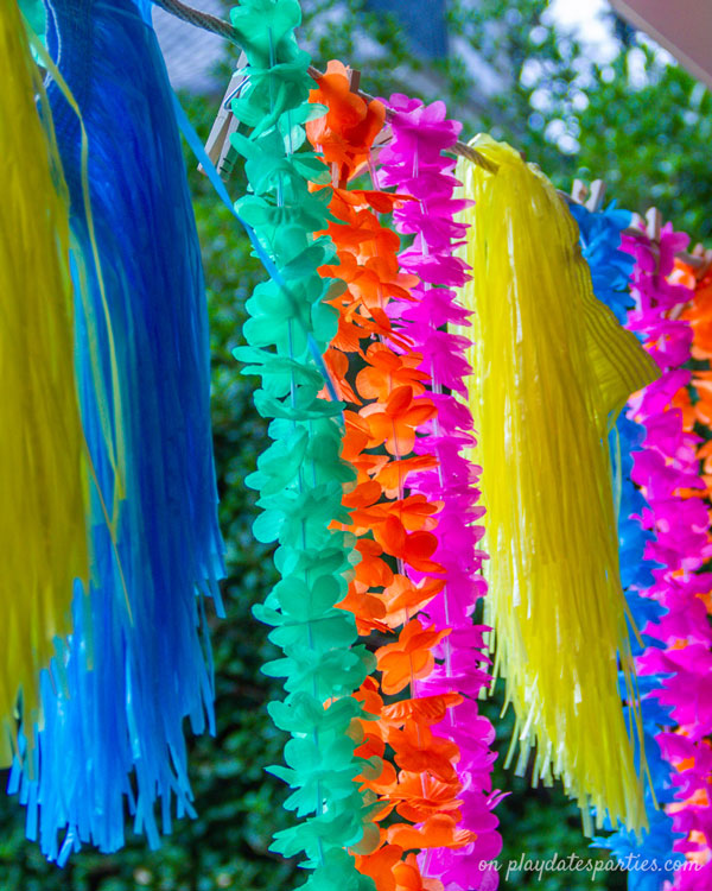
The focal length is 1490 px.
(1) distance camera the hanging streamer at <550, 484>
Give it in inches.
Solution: It's roughly 34.3 in from the lens.
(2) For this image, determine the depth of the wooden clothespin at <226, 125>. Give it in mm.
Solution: Looks like 796 mm.
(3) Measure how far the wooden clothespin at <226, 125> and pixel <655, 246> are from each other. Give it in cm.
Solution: Around 39.5 cm.
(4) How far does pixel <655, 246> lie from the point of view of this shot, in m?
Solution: 1.069 m.
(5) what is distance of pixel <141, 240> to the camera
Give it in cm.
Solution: It's roughly 68.4 cm from the lens.
